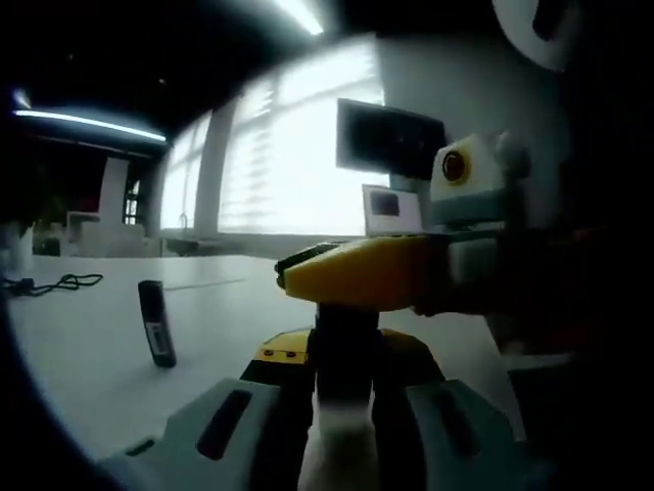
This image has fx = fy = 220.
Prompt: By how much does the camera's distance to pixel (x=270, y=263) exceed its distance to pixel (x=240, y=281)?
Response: 0.33 m

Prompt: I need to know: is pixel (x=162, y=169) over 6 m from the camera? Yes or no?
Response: no

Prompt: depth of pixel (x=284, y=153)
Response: 1.74 m

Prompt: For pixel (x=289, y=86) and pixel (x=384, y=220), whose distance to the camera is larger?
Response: pixel (x=289, y=86)

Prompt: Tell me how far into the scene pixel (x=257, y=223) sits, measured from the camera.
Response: 1.89 m

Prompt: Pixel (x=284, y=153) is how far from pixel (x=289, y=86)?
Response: 0.79 m

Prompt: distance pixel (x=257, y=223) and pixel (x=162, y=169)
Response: 3.31 m

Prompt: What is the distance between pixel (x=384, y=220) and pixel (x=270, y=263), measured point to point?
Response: 0.57 m

